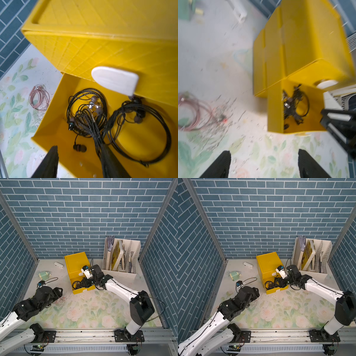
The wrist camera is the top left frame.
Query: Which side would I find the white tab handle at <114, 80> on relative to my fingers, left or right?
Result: right
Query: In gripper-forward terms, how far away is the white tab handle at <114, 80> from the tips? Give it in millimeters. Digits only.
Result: 10
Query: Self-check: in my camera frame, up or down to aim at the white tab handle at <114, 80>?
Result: up
